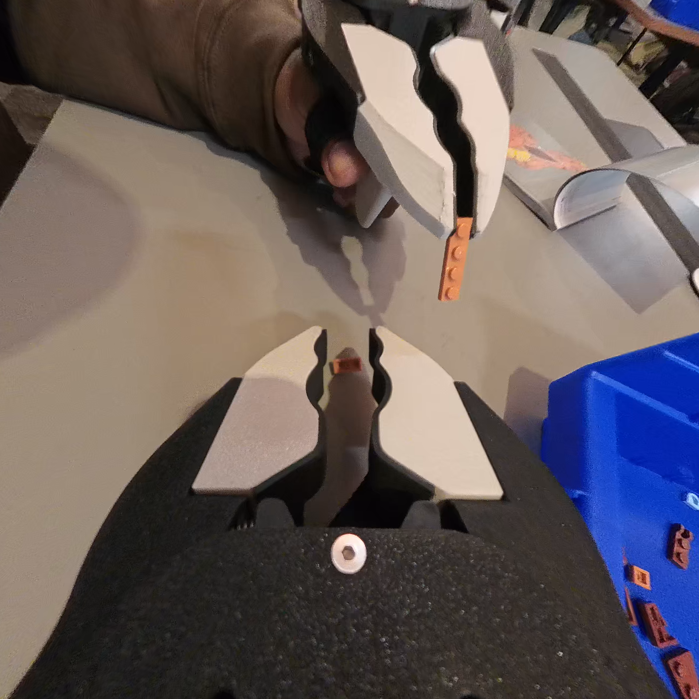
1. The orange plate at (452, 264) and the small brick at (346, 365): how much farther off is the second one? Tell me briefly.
The small brick at (346, 365) sits 0.060 m further back.
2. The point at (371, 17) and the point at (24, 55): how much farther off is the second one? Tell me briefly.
The point at (24, 55) sits 0.086 m further back.
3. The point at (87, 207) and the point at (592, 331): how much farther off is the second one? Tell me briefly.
The point at (592, 331) sits 0.045 m further back.
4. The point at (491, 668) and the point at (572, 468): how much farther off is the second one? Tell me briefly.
The point at (572, 468) sits 0.093 m further back.
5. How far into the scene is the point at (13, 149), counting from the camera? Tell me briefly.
Estimated at 0.197 m.
